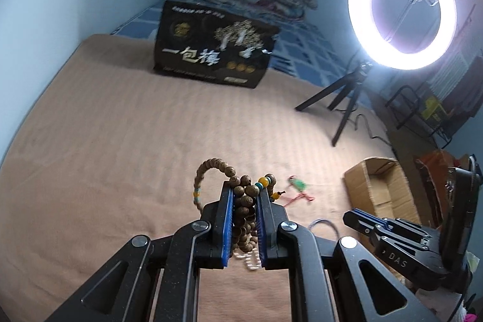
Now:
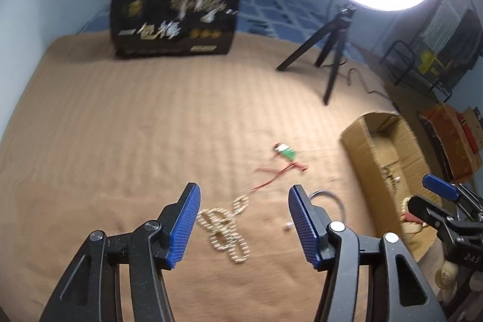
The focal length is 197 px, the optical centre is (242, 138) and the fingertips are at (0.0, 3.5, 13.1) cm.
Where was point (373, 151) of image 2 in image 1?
[370, 191]
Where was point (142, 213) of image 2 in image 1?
[175, 220]
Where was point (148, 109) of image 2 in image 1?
[185, 128]
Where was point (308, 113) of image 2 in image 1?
[319, 152]
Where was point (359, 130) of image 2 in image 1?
[360, 172]
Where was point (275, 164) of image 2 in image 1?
[289, 193]
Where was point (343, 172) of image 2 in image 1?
[342, 206]
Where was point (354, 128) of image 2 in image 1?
[356, 170]
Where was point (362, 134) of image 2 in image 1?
[362, 175]
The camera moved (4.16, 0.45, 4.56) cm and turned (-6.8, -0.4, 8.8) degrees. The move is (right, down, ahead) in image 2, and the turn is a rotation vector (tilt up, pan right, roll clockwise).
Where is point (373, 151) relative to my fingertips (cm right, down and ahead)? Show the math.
Match in image 1: (370, 191)
Lens distortion: too large to triangulate
Depth ≈ 23.5 cm
Right of the camera ≈ 18.6 cm
Down from the camera ≈ 1.9 cm
Offset = (right, down, depth) - fingertips = (18.6, 1.9, 23.5) - (0.0, 3.5, 13.1) = (18.6, -1.6, 10.4) cm
Between the fingers? no
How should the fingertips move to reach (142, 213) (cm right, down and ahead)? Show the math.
Match in image 1: (175, 220)
Lens distortion: too large to triangulate
Depth ≈ 18.7 cm
Right of the camera ≈ -11.1 cm
Down from the camera ≈ 8.4 cm
Offset = (right, down, depth) - fingertips = (-11.1, 8.4, 18.7) - (0.0, 3.5, 13.1) = (-11.1, 4.9, 5.6) cm
Between the fingers? no
